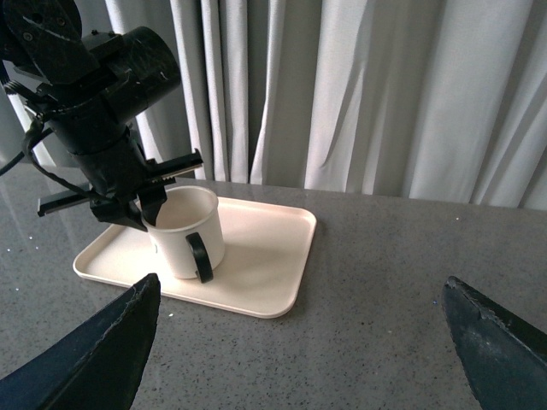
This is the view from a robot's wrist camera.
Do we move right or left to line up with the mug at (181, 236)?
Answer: In this image, the mug at (181, 236) sits on the gripper's left.
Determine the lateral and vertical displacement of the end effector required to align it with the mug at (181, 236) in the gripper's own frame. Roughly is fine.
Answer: The sideways and vertical offset from the gripper's axis to the mug at (181, 236) is 11 cm to the left and 15 cm down.
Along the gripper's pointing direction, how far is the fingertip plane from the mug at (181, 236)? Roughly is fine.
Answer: Along where the gripper points, the separation between its tips and the mug at (181, 236) is 24 cm.
